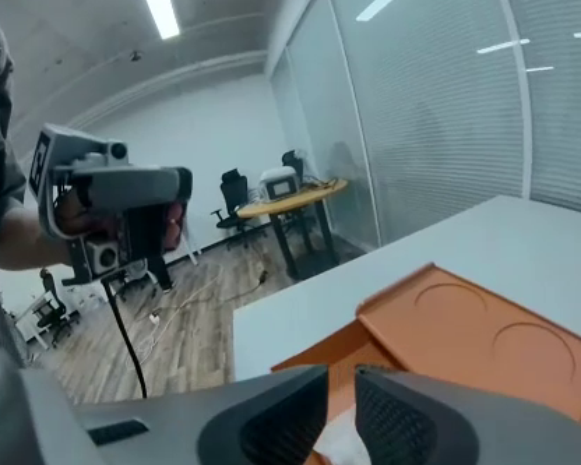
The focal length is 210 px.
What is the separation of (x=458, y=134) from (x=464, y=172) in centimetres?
17.3

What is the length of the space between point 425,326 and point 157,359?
6.793 ft

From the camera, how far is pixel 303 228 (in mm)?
2219

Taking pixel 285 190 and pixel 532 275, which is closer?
pixel 532 275

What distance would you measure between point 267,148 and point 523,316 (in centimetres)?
362.2

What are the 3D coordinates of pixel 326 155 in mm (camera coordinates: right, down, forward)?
(346, -803, 2137)

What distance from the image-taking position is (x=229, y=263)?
9.466ft

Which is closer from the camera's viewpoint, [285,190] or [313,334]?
[313,334]

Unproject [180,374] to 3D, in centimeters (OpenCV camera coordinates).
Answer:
(-83.0, 96.6, 127.3)

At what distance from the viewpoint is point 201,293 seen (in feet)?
7.573

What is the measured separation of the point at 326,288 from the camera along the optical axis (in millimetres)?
419

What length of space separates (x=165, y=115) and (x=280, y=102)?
175.8 cm

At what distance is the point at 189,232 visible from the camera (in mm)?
3540

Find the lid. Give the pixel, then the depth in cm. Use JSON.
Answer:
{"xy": [492, 338], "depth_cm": 12.1}

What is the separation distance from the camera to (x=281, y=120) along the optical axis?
10.490 ft

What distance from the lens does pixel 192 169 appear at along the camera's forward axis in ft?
10.837

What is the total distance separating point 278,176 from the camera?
5.452 ft
